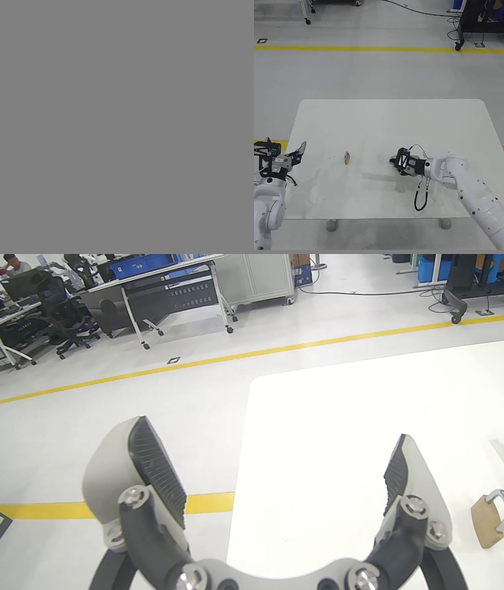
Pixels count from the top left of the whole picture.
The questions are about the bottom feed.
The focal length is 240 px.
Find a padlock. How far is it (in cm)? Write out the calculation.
Location: (491, 518)
Opposite edges: (486, 494), (501, 538)
Span in the image = √((501 − 486)² + (538 − 494)²) = 46 px
Physical span ≈ 4.2 cm
Distance = focal length × physical span / span in the image = 240 × 4.2 / 46 = 21.9 cm
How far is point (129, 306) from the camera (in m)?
2.59
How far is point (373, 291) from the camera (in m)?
2.77
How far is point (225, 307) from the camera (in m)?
2.76
